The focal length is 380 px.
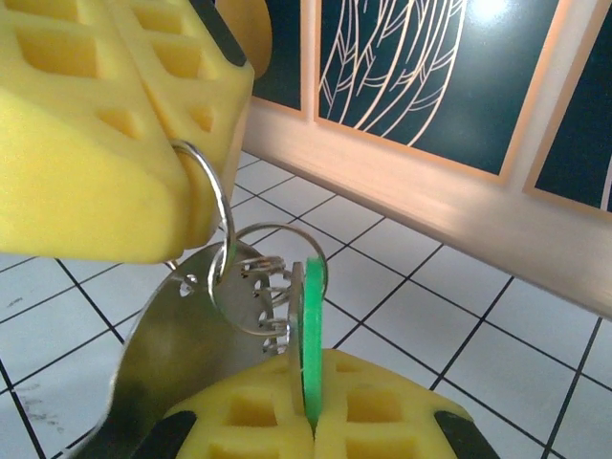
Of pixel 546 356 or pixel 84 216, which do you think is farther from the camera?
pixel 546 356

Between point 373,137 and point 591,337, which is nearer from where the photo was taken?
point 591,337

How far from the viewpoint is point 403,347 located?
0.41 metres

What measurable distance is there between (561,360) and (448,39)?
0.38 m

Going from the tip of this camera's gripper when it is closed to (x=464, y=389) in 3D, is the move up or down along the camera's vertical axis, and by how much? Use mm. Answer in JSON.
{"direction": "down", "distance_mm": 118}

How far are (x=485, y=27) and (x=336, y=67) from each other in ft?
0.73

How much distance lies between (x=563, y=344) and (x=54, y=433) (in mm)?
511

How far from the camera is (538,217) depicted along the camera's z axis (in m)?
0.47

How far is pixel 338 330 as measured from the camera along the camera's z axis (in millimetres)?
424

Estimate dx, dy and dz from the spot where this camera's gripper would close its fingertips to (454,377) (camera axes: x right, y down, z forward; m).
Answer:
(0.147, 0.110, 0.283)

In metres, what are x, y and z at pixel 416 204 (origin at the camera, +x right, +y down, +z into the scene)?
(0.171, -0.045, 0.585)

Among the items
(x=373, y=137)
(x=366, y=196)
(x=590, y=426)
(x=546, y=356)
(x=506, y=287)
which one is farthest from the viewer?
(x=366, y=196)

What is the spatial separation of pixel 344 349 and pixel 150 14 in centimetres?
37.4

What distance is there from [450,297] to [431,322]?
52mm

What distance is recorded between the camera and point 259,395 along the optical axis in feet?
0.23

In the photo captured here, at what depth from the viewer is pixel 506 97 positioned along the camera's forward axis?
435 mm

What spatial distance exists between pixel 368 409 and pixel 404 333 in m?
0.37

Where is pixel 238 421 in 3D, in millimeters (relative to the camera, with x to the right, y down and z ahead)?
(-12, 35, 69)

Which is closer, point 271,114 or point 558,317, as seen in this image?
point 558,317

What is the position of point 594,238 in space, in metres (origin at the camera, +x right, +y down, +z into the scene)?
(0.335, 0.006, 0.434)

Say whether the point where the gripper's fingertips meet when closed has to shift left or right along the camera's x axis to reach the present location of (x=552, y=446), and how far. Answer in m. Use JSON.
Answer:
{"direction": "right", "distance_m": 0.211}

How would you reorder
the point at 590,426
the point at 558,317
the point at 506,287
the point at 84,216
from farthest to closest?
the point at 506,287 → the point at 558,317 → the point at 590,426 → the point at 84,216

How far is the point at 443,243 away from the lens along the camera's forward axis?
1.884ft

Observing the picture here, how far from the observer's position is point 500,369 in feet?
1.25

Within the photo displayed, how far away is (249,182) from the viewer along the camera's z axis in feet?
2.28

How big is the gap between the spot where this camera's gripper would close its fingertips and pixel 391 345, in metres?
0.34

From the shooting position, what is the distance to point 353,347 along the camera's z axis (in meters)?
0.41
